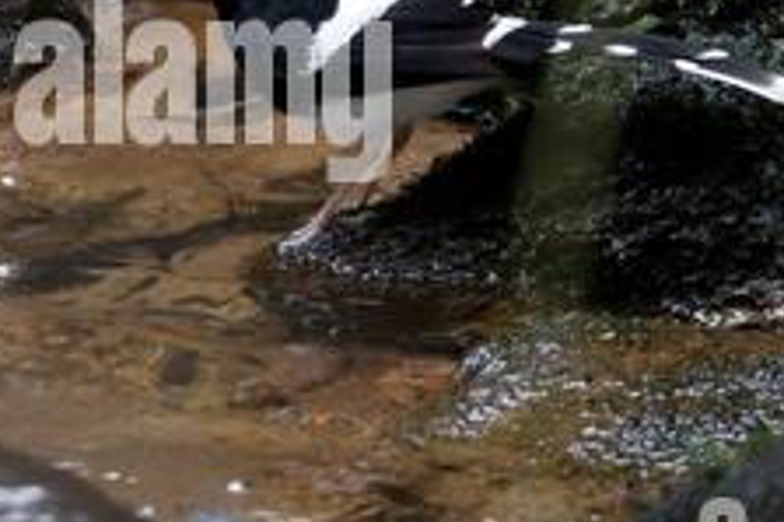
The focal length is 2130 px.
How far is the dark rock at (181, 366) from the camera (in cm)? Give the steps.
Endpoints: (157, 366), (200, 366)
Physical size ≈ 8.6 cm
Apparent size = 200 - 157 = 43 px
Distance = focal length · physical size / apparent size = 2130 · 8.6 / 43 = 426.0 cm
